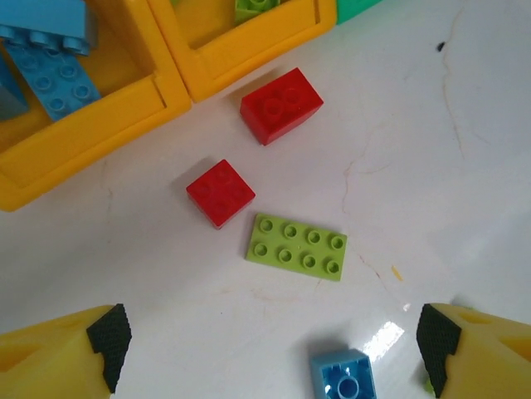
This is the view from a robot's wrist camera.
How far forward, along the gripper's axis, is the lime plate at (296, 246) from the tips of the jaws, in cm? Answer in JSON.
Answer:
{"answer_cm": 11.0}
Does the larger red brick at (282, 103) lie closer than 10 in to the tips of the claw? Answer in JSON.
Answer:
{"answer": true}
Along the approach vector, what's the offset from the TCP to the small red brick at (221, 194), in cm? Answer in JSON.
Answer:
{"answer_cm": 11.6}
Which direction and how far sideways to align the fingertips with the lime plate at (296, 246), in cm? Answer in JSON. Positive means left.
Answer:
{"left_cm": -1.8}
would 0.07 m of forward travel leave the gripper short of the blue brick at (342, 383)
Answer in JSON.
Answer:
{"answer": false}
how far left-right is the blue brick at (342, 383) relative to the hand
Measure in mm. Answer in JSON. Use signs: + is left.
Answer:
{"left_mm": -43}
